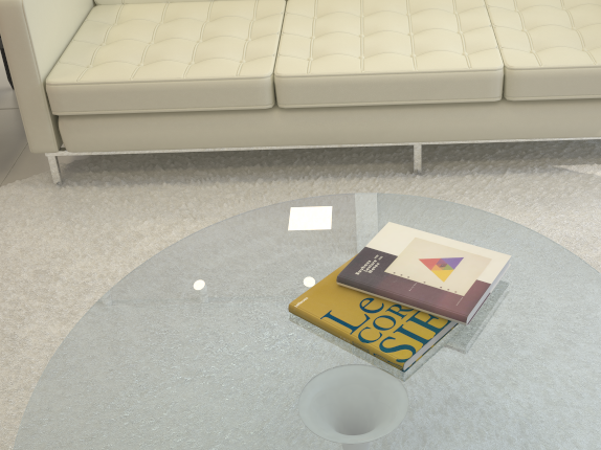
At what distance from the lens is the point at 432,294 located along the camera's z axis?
204 cm

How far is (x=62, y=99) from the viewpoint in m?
3.21

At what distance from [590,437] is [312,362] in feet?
1.90

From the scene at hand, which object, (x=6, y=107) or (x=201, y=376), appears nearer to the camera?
(x=201, y=376)

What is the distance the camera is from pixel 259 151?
11.7 feet

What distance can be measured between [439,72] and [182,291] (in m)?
1.32

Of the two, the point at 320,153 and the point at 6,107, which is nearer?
the point at 320,153

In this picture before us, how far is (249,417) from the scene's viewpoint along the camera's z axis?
184 centimetres

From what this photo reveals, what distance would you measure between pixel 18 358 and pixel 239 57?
4.24ft

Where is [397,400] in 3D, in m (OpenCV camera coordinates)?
(0.19, 0.35, 1.85)

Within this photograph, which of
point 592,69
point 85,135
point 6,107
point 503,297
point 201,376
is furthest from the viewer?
point 6,107

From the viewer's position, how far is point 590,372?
1871 mm

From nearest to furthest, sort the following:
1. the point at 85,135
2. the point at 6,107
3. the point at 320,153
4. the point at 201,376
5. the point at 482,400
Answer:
the point at 482,400 → the point at 201,376 → the point at 85,135 → the point at 320,153 → the point at 6,107

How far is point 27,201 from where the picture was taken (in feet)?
11.1

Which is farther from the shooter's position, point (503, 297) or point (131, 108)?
point (131, 108)

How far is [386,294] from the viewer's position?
206 cm

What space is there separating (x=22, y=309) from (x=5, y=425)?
19.5 inches

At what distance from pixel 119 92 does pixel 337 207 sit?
1.09m

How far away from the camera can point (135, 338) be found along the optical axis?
6.80 feet

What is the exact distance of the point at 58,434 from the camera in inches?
72.7

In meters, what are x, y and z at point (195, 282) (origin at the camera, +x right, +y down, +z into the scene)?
(-0.25, 0.13, 2.23)

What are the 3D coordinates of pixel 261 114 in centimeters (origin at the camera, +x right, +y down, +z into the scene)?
(-14, -38, 322)

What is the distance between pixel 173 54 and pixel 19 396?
135 cm
